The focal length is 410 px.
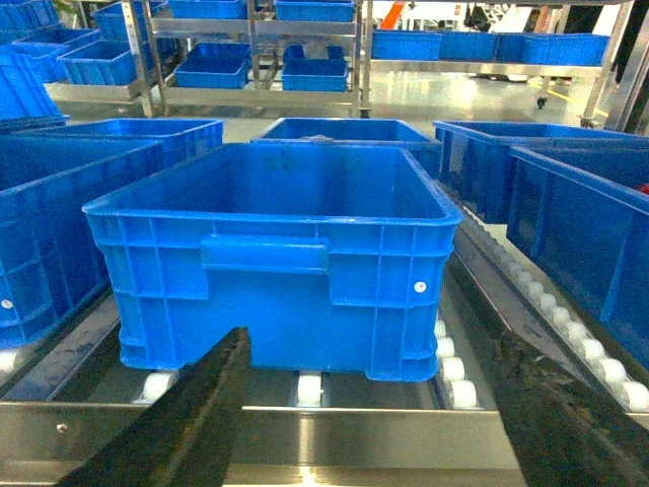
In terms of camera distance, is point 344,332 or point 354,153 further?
point 354,153

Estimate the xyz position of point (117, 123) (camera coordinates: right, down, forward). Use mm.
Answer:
(-588, -357, 1099)

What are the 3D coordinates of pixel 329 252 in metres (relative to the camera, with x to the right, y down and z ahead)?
(-0.003, -0.001, 0.323)

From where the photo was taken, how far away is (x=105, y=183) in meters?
0.547

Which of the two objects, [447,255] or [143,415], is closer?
[143,415]

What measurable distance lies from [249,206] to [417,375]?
48.3 cm

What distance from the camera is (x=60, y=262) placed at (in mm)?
455

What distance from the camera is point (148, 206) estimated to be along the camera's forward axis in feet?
1.400

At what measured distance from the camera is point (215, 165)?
0.636m

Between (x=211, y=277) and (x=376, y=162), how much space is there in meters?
0.449

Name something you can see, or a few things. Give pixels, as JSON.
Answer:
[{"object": "steel rail", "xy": [356, 437]}]

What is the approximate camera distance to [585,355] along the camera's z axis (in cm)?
45.0

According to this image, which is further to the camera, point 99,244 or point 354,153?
point 354,153

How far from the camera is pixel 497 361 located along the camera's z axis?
0.314 feet

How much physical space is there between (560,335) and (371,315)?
29.0cm

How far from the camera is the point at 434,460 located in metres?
0.342

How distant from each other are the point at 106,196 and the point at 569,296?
633 millimetres

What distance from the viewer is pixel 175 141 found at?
794 millimetres
